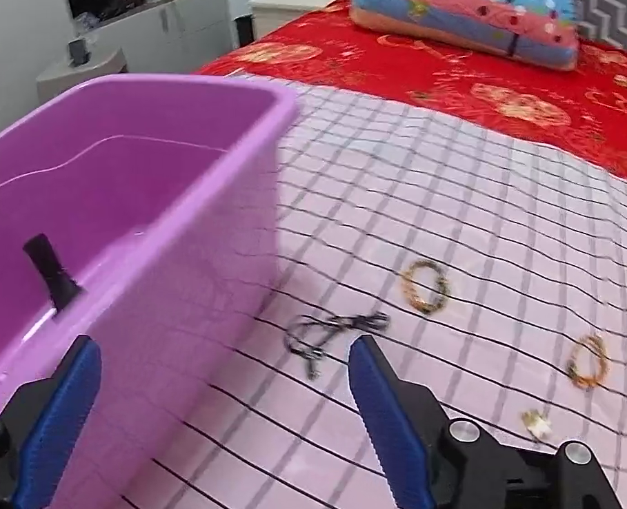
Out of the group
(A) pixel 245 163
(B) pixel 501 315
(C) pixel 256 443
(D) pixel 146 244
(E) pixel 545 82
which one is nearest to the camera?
(D) pixel 146 244

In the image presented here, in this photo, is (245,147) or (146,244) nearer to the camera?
(146,244)

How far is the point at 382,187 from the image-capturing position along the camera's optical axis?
529mm

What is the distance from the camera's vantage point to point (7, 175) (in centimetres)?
30.4

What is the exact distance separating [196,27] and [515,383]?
2.23 metres

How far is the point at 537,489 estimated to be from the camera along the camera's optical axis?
0.07m

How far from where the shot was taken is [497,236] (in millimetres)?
474

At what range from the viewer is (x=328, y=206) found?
1.628 feet

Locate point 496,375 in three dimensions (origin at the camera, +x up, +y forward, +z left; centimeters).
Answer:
(-10.5, 34.3, -16.7)

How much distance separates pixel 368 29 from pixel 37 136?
1.02 m

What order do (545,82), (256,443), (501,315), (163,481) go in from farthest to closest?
(545,82) → (501,315) → (256,443) → (163,481)

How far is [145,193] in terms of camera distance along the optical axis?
0.43 metres

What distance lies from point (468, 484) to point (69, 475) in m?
0.21

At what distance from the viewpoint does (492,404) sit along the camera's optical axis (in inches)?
12.76

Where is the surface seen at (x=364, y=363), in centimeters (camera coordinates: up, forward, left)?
(-2.9, 11.2, -1.4)

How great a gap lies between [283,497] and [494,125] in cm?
66.8

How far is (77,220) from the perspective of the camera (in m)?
0.39

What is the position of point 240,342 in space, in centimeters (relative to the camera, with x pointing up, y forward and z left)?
(-7.7, 35.9, 6.2)

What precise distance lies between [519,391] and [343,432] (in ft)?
0.53

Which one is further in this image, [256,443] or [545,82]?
[545,82]

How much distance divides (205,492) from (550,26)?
1131 millimetres

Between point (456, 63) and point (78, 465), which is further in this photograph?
point (456, 63)

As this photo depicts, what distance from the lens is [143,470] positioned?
0.884 feet
